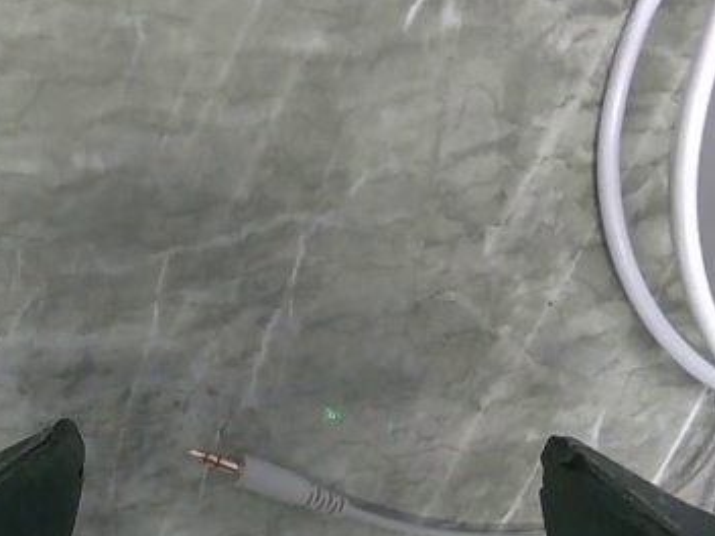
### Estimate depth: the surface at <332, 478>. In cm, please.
About 21.7 cm.

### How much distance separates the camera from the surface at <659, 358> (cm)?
About 25.9 cm.

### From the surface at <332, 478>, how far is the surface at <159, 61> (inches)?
About 4.6 in.

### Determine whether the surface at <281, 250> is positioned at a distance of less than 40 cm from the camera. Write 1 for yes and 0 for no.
1

